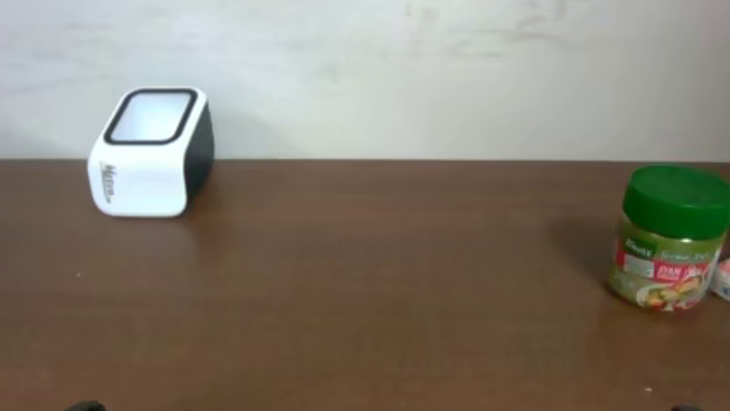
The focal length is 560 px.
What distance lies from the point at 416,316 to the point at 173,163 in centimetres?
26.2

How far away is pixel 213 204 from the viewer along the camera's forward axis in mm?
544

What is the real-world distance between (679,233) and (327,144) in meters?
0.380

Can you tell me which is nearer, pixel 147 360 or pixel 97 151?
pixel 147 360

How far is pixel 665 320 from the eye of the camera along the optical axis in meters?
0.368

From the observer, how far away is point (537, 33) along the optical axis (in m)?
0.555

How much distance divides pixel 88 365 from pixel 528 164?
457mm

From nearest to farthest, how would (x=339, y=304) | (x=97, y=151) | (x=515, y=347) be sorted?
1. (x=515, y=347)
2. (x=339, y=304)
3. (x=97, y=151)

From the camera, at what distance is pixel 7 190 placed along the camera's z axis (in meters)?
0.586

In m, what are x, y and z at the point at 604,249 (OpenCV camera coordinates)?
(0.197, 0.036, 0.451)

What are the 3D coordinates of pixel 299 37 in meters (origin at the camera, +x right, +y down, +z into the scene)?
(-0.065, -0.170, 0.576)

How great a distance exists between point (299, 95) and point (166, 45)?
0.144 m

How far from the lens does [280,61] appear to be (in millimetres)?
589

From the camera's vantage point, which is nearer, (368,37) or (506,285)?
(506,285)

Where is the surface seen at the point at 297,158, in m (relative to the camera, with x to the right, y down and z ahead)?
(-0.075, -0.053, 0.637)

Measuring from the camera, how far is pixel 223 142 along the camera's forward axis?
0.636 meters

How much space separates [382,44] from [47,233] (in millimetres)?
360

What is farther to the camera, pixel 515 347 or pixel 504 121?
pixel 504 121

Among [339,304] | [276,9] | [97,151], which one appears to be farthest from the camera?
[276,9]

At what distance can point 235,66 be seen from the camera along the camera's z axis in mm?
595

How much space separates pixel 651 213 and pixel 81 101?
22.74 inches

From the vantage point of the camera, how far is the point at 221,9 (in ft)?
1.871

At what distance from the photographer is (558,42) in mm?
558
